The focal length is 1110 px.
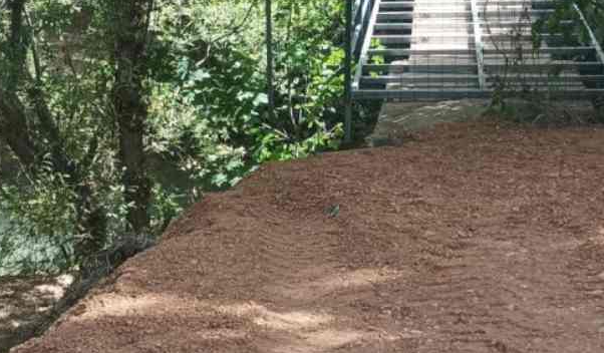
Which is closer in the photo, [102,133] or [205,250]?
[205,250]

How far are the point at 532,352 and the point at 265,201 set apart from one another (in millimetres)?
2324

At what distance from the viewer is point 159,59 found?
10.8m

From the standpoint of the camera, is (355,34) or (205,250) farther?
(355,34)

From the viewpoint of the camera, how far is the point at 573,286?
193 inches

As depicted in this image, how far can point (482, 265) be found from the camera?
205 inches

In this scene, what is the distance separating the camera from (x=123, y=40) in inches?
386

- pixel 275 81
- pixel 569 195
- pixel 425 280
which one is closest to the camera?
pixel 425 280

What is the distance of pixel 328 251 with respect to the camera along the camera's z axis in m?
5.50

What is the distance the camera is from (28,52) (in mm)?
8956

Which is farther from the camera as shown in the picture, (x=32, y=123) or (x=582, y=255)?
(x=32, y=123)

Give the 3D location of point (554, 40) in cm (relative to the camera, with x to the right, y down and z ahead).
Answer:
(202, -110, 918)

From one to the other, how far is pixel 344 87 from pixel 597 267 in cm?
346

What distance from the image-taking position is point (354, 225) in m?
5.85

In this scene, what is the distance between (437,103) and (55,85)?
3162 mm

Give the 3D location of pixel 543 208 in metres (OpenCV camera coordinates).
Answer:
(1.24, 0.16, 5.97)

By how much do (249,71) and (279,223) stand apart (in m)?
5.12

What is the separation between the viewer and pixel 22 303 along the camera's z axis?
30.0ft

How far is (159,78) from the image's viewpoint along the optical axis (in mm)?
10986

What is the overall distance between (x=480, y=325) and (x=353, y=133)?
21.4 feet

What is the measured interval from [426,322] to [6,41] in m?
4.95

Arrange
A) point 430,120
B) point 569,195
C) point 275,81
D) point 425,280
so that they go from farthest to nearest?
1. point 275,81
2. point 430,120
3. point 569,195
4. point 425,280

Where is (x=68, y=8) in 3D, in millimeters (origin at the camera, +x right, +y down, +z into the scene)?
(-1926, -1389, 8971)
